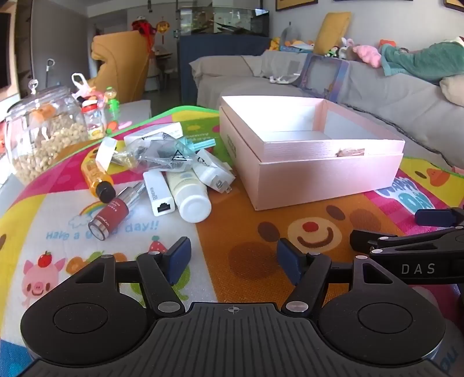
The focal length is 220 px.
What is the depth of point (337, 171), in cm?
19.9
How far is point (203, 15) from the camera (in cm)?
174.0
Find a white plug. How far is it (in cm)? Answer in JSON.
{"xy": [213, 171], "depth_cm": 20.6}
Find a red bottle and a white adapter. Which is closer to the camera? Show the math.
Red bottle: at (112, 213), depth ≈ 17.2 cm
White adapter: at (158, 193), depth ≈ 19.9 cm
Compare the depths: 17.2 < 19.9
Closer to the camera: red bottle
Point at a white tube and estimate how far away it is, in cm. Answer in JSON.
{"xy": [190, 194], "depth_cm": 17.7}
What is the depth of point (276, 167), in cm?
18.2
